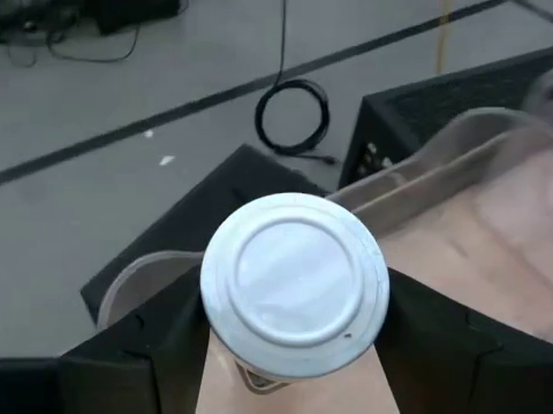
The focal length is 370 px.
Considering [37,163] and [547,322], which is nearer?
[547,322]

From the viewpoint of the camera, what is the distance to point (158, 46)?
1.88 m

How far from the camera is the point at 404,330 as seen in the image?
0.269ft

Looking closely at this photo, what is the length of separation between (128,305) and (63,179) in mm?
1403

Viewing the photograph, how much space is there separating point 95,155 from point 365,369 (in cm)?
145.7

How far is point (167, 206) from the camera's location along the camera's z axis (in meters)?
1.30

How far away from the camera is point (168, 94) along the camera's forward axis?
1.66m

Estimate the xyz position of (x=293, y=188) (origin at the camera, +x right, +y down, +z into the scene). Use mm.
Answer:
(32, -38, 755)

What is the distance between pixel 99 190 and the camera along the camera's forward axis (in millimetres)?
1335

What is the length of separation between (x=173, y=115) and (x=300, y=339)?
5.315ft

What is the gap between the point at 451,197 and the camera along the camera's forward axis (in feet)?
1.05

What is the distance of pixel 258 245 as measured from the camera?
0.09 meters

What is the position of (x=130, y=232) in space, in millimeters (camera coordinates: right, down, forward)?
(-496, 88, 1233)

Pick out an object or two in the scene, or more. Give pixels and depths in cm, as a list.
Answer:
- white lid [293,282]: 9.0 cm

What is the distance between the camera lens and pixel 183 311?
74mm

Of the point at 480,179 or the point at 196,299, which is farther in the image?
the point at 480,179

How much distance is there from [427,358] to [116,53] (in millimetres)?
2111

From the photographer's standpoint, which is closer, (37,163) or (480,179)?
(480,179)
